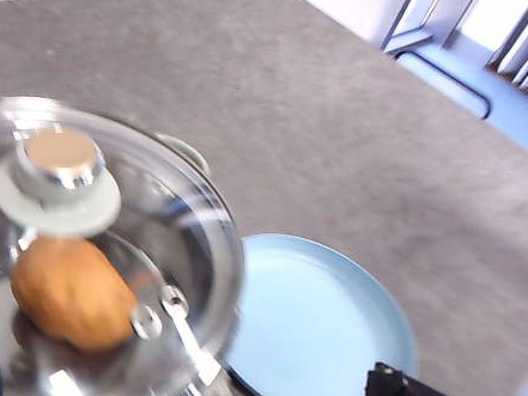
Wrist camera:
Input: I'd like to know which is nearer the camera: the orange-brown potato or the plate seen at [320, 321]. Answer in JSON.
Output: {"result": "orange-brown potato"}
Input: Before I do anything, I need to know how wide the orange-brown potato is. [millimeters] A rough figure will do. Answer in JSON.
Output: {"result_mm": 64}
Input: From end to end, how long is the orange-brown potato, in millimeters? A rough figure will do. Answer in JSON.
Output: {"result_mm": 91}
